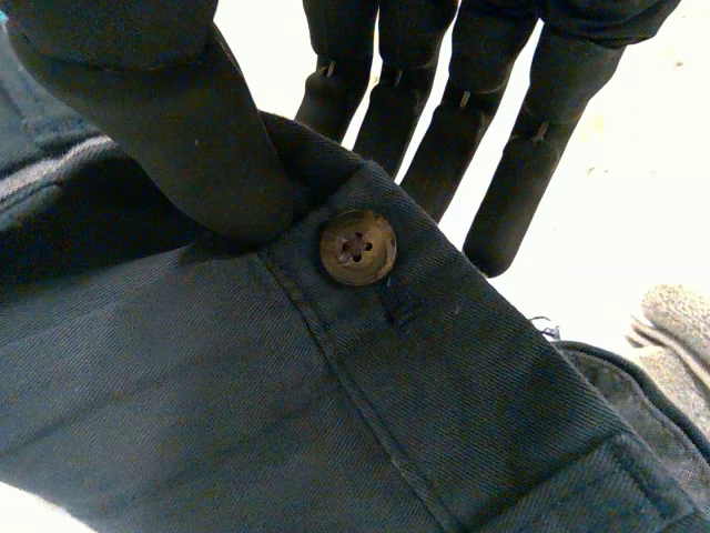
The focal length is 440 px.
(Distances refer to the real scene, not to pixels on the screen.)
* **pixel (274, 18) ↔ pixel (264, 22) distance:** 1.6 cm
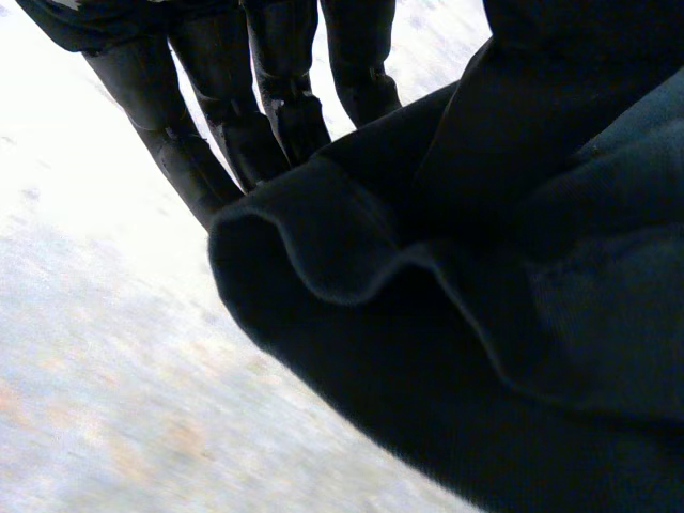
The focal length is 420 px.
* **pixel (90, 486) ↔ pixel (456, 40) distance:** 80.3 cm
